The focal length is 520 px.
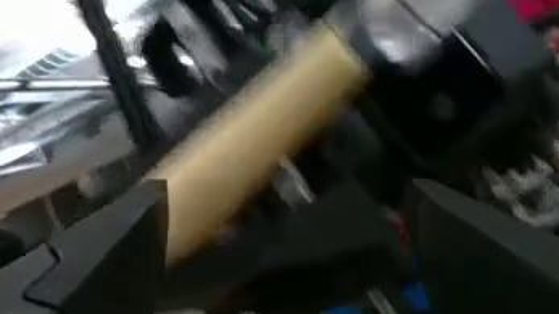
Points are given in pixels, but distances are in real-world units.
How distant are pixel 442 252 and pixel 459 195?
0.011 m

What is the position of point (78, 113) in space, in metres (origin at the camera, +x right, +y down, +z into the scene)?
(-2.078, -0.446, 5.195)

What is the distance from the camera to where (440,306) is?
9.7 centimetres

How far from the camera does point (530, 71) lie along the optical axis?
0.586ft

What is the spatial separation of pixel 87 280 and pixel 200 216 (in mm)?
79

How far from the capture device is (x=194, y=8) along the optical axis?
0.211 metres

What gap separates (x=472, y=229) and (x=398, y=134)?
10.8 centimetres

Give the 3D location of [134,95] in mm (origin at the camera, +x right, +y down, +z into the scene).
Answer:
(-200, -84, 699)

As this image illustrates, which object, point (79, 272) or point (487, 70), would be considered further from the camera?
point (487, 70)

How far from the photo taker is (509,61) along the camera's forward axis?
175 mm

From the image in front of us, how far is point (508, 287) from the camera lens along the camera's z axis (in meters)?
0.077

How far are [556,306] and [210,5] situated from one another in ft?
0.575

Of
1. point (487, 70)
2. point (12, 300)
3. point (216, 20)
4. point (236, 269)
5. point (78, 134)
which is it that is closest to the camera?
point (12, 300)

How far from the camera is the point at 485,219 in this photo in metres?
0.087

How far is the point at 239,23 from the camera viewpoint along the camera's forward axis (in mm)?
211

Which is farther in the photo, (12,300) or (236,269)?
(236,269)

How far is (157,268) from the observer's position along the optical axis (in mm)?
95

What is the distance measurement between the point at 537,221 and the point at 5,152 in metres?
4.701

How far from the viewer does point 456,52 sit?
0.565 ft

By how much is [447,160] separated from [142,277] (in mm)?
129

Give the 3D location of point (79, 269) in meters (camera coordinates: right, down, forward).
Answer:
(-0.025, 0.014, 0.066)

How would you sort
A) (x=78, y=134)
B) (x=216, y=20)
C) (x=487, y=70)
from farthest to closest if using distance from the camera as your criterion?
(x=78, y=134) > (x=216, y=20) > (x=487, y=70)
